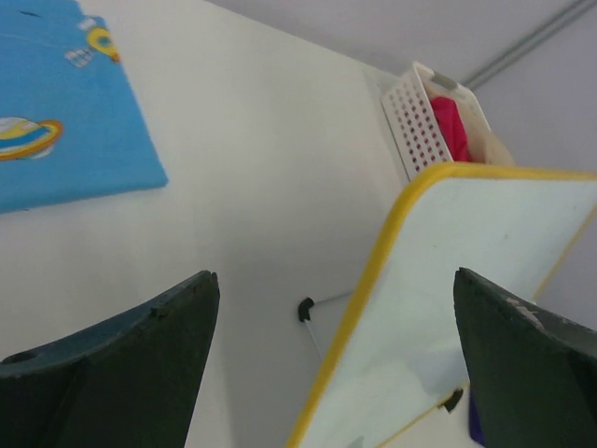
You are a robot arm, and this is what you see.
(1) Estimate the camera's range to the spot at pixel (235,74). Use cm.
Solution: That's 48.1 cm.
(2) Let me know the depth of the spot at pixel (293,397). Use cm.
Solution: It's about 35.5 cm away.
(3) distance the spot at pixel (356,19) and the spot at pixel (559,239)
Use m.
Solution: About 0.453 m apart.
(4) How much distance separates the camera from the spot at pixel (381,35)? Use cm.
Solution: The spot at pixel (381,35) sits about 66.9 cm away.
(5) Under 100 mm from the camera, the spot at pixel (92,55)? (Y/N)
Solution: N.
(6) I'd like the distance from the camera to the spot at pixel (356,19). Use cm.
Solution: The depth is 62.0 cm.
